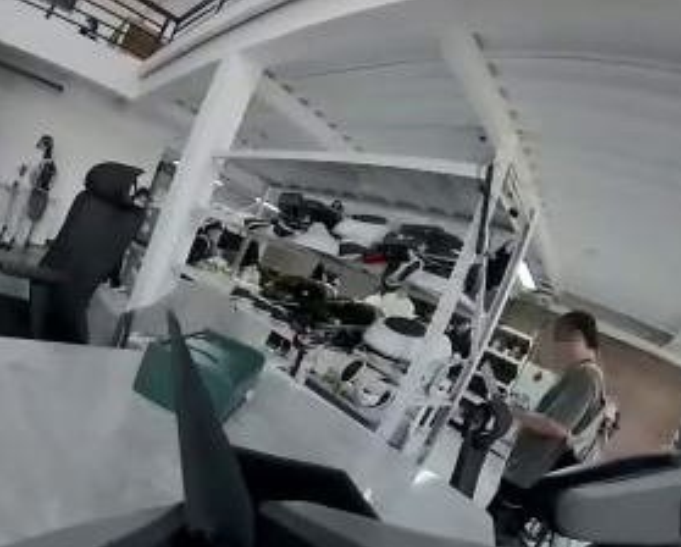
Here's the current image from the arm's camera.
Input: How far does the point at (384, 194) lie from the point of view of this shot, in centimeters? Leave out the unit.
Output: 209.6
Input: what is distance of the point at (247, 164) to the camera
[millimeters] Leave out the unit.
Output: 2478
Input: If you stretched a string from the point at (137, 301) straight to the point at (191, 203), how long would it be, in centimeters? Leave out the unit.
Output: 86.2
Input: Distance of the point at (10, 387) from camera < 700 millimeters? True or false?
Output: True
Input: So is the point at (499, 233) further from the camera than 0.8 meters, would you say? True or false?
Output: True
